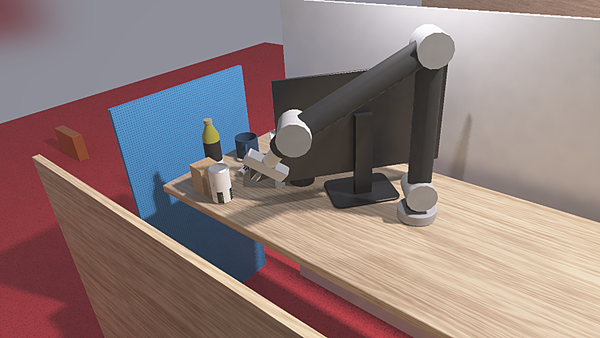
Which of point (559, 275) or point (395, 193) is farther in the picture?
point (395, 193)

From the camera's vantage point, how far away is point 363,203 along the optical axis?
1.36 m

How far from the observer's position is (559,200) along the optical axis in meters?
1.34

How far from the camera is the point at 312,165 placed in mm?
1354

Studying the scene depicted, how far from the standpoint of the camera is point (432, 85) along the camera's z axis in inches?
42.33

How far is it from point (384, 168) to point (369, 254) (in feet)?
1.56

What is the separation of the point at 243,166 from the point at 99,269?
58.7 cm

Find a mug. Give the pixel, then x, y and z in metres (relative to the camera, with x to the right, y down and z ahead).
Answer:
[246, 145], at (-0.203, -0.087, 1.639)

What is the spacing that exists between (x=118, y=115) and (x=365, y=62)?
0.93m

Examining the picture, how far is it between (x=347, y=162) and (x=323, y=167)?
77mm

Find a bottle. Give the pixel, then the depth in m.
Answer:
[211, 141], 1.550 m

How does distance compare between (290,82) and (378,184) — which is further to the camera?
(378,184)

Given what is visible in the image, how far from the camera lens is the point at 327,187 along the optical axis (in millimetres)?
1456

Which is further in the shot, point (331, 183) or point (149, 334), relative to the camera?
point (331, 183)

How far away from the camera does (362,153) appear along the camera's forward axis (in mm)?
1339

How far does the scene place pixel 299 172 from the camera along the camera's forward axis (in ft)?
4.45

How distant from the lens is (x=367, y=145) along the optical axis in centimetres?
133.1

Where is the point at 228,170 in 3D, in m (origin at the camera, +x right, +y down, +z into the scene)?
(-0.229, 0.005, 1.385)

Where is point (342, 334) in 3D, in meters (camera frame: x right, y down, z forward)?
(0.204, 0.794, 2.081)

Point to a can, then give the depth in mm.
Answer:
[220,183], 1379 mm
